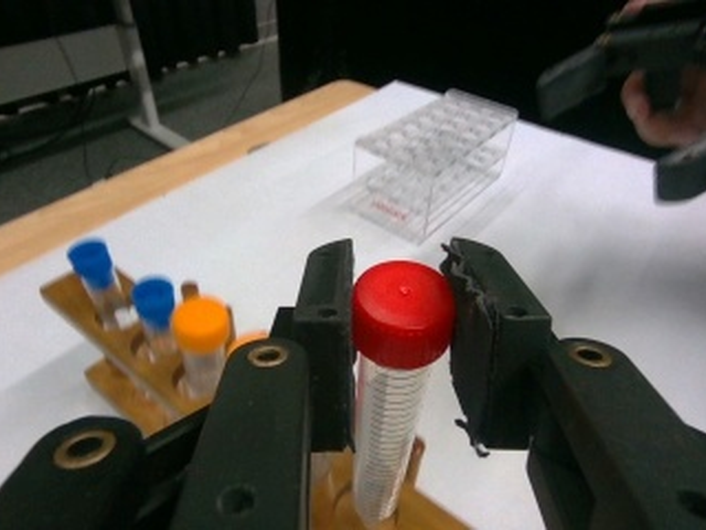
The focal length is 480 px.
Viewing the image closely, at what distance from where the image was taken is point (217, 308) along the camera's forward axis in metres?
0.186

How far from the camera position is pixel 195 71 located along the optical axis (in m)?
2.359

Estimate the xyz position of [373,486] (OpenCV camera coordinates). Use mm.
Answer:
(6, 63, 135)

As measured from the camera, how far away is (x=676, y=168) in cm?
19.0

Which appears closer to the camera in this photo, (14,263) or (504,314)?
(504,314)

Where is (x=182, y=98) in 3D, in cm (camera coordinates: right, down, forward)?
(-75.5, -73.6, 211.6)

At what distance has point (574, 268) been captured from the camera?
0.404m

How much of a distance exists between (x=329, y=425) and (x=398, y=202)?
354 mm

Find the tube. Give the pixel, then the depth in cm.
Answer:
(389, 407), 9.9 cm

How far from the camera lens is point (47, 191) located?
1536 mm

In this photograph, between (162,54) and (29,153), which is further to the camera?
(162,54)

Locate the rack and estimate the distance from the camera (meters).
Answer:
[124,365], 0.212 meters

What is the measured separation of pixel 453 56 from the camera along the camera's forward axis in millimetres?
1151

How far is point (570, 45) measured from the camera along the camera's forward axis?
2.973 feet

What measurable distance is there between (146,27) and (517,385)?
8.131ft

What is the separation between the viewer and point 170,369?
0.691ft

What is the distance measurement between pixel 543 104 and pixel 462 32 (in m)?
0.945

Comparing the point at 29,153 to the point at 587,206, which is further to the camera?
the point at 29,153

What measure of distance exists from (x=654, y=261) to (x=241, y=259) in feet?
1.163
